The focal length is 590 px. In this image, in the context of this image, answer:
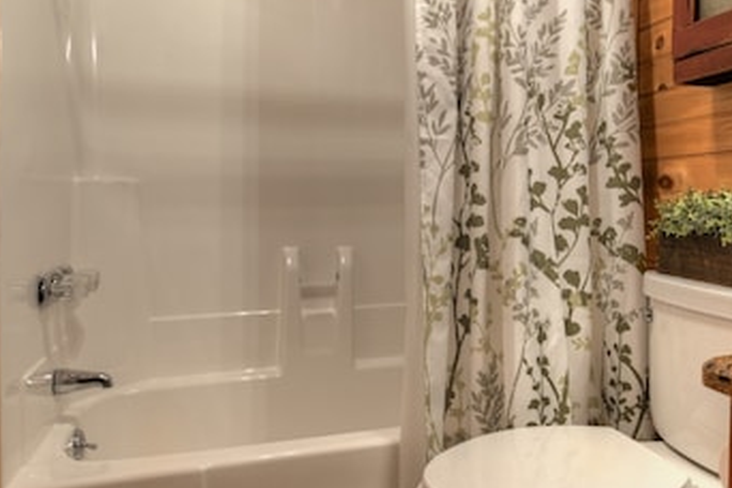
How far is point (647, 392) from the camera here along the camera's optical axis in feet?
4.78

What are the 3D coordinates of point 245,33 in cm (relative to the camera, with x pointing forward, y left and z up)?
(215, 43, 77)

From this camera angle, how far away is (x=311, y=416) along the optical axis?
2.25 meters

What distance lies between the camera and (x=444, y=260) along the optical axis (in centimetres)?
139

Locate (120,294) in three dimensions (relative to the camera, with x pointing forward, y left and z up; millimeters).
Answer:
(2102, 806, -158)

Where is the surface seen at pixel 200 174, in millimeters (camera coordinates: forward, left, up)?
(2155, 575, 256)

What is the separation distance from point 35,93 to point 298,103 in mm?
864

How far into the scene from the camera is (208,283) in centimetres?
218

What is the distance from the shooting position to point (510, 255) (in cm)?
139

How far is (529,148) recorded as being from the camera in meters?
1.38

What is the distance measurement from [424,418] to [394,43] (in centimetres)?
146

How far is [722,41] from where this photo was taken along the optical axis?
3.68 feet

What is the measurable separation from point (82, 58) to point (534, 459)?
1822mm

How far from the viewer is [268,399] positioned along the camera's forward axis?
2.21m

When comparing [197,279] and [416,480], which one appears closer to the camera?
[416,480]

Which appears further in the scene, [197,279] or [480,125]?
[197,279]

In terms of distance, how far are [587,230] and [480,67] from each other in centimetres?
48

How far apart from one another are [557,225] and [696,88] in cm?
47

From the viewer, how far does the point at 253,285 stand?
7.29ft

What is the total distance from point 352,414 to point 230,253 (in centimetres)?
75
